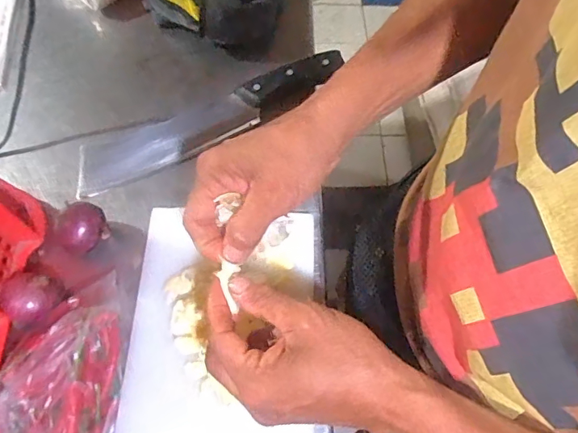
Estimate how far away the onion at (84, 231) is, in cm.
40.9
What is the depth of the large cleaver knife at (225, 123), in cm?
47.4
